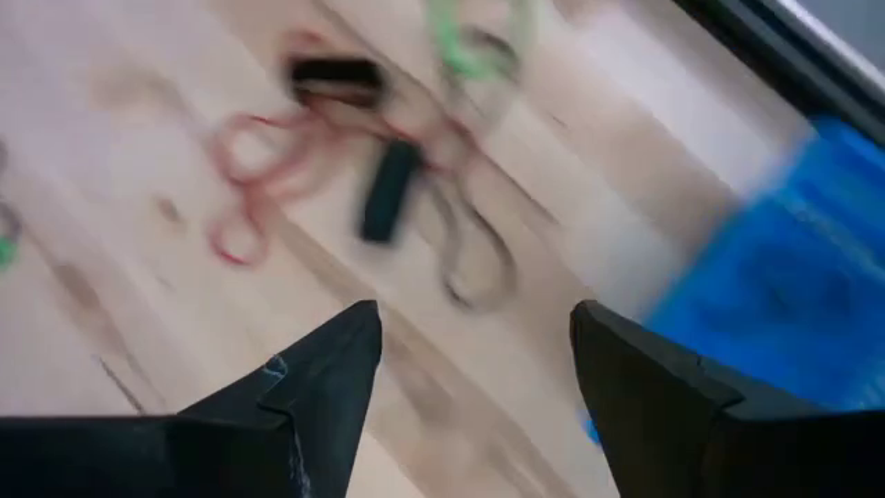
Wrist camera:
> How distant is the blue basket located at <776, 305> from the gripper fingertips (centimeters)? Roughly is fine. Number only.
19
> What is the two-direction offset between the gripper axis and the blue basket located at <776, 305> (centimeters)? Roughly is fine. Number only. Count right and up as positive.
[15, -5]
